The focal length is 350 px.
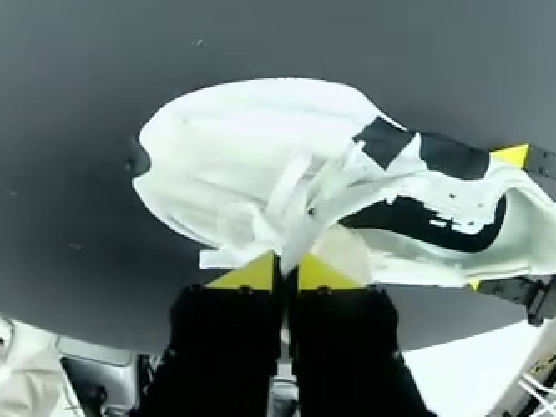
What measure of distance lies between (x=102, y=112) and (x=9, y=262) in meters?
0.152

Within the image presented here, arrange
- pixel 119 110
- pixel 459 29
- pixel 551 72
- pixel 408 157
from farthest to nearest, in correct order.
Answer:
pixel 551 72 > pixel 459 29 > pixel 119 110 > pixel 408 157

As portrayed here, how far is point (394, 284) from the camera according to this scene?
0.294 meters

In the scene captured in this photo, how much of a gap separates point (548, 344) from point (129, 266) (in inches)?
120.84

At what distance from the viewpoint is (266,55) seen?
8.01 inches

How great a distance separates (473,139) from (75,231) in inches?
12.50

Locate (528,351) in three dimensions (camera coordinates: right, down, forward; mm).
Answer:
(1757, 1180, 1940)

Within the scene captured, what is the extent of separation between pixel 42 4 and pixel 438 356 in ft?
6.447

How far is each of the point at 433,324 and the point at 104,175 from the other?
33.0 cm

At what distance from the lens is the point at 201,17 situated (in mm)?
187

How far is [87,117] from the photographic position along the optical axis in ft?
0.639

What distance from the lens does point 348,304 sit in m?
0.090

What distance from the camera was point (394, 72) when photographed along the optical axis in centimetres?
22.5

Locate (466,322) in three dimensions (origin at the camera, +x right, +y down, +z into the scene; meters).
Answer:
(0.209, 0.143, 0.348)

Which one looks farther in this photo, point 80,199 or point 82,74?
point 80,199

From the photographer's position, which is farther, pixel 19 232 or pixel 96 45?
pixel 19 232

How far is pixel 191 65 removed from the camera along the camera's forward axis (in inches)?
7.75

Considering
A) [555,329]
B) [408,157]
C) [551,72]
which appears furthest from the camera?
[555,329]

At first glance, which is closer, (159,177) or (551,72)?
(159,177)

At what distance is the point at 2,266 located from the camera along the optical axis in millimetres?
218

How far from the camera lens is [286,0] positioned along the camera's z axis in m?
0.193

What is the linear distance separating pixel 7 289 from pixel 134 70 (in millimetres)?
214

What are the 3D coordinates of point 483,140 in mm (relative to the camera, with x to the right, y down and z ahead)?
(178, -50, 263)
